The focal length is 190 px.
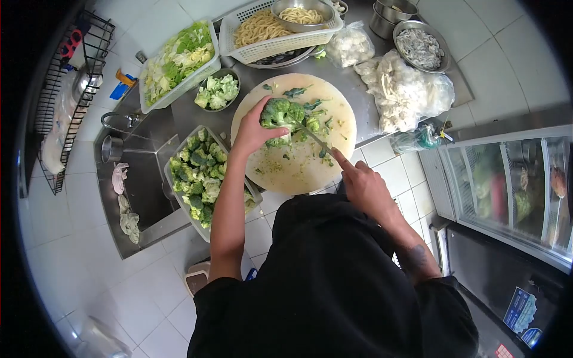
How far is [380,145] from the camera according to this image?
53.03 inches

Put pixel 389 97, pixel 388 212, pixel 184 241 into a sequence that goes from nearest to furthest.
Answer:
pixel 388 212, pixel 389 97, pixel 184 241

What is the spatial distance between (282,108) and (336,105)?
0.185 m

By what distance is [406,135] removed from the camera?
34.47 inches

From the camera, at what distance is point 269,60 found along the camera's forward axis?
516 millimetres

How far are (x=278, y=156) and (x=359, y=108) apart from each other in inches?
13.27

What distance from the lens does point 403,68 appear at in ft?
1.453

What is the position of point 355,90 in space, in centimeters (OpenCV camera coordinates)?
(19.6, -33.3, 58.4)

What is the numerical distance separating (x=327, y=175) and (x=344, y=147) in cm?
9.5

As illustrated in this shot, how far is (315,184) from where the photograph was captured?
1.614 ft

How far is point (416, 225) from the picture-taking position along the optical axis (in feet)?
4.628

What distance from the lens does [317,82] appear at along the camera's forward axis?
1.608ft

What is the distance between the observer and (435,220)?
1343 mm

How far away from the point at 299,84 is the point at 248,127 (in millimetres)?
246

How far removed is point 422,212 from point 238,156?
1.617m

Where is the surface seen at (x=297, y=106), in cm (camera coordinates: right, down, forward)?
(-0.8, -18.4, 41.5)

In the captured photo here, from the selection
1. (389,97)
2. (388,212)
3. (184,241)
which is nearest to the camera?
(388,212)

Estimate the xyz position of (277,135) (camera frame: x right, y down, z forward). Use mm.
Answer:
(-52, -108, 400)

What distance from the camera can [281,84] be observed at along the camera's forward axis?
1.629 feet

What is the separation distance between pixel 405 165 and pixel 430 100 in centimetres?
97.7

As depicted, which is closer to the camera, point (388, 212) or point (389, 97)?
point (388, 212)
